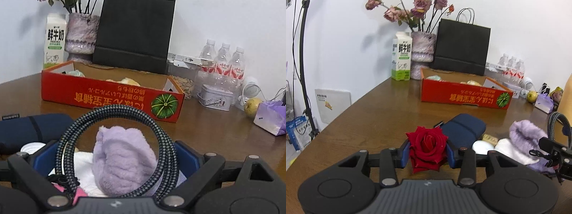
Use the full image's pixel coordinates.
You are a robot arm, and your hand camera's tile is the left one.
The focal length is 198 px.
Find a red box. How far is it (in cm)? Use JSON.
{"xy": [112, 98], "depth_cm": 42.5}
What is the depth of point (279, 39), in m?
0.577
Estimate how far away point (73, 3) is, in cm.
64.3
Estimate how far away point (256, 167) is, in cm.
7.2
